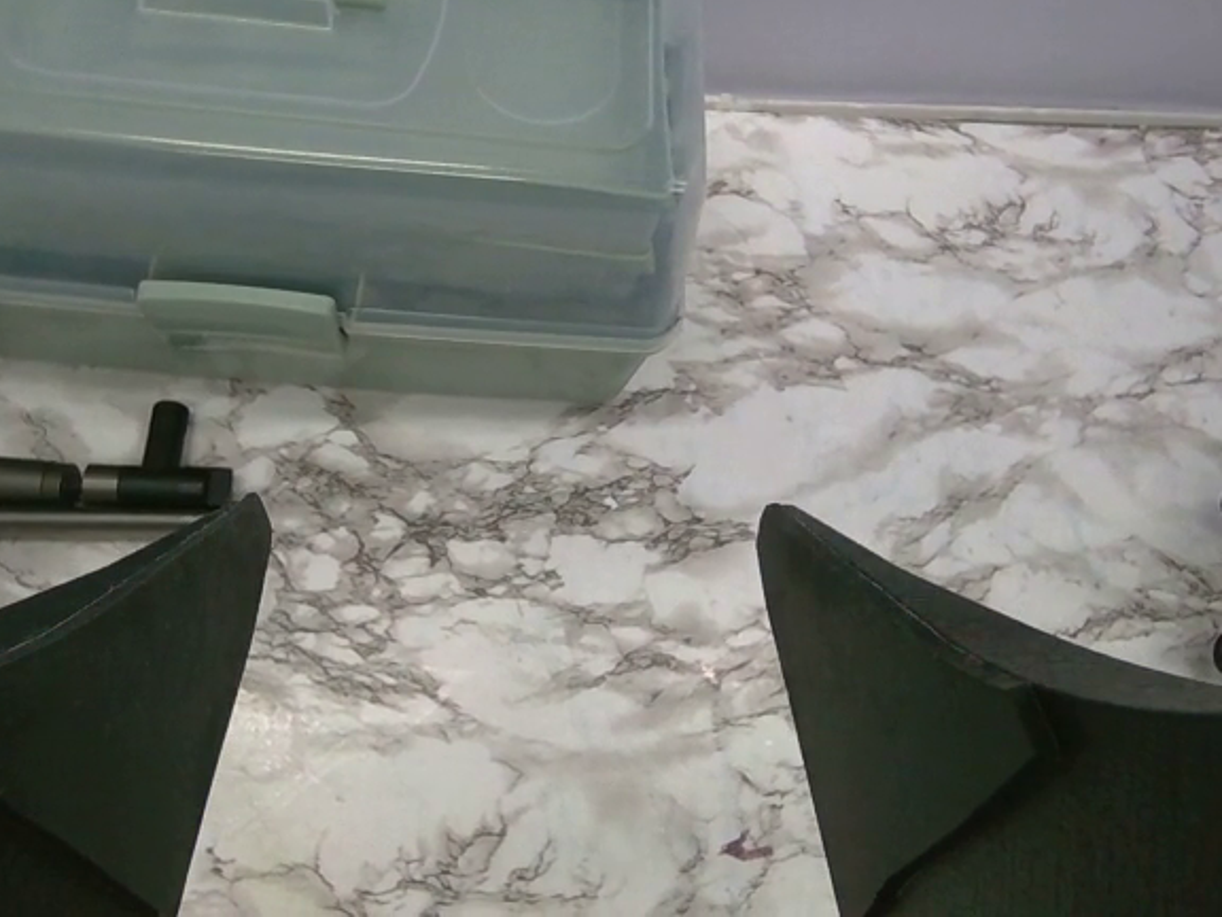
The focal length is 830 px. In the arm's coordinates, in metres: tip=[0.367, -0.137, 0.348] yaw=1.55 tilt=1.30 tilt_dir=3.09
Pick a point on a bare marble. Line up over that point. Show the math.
Bare marble: pixel (512, 705)
Spot straight below the gripper: (467, 706)
Offset right in the picture ≈ 0.024 m
Offset up in the picture ≈ 0.000 m
Picture right, in the arm's axes = (cos(yaw), sin(yaw)) = (cos(1.55), sin(1.55)) = (0.021, 1.000)
Picture up, in the arm's axes = (-sin(yaw), cos(yaw)) = (-1.000, 0.021)
Move = offset right * picture right + offset up * picture up = 0.024 * (0.021, 1.000) + 0.000 * (-1.000, 0.021) = (0.001, 0.024) m
Goal = tip + move = (0.367, -0.137) + (0.001, 0.024) = (0.368, -0.113) m
Distance to move = sqrt(0.001^2 + 0.024^2) = 0.024 m
Lined up before moving (within 0.02 m)? 0.024 >= 0.02, so no
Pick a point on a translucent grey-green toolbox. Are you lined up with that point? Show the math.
Translucent grey-green toolbox: pixel (295, 141)
Spot straight below the gripper: (467, 706)
Offset right in the picture ≈ -0.080 m
Offset up in the picture ≈ 0.188 m
Picture right, in the arm's axes = (cos(yaw), sin(yaw)) = (cos(1.55), sin(1.55)) = (0.021, 1.000)
Picture up, in the arm's axes = (-sin(yaw), cos(yaw)) = (-1.000, 0.021)
Move = offset right * picture right + offset up * picture up = -0.080 * (0.021, 1.000) + 0.188 * (-1.000, 0.021) = (-0.190, -0.076) m
Goal = tip + move = (0.367, -0.137) + (-0.190, -0.076) = (0.177, -0.213) m
Distance to move = sqrt((-0.190)^2 + (-0.076)^2) = 0.205 m
Lined up (within 0.02 m)? 0.205 >= 0.02, so no
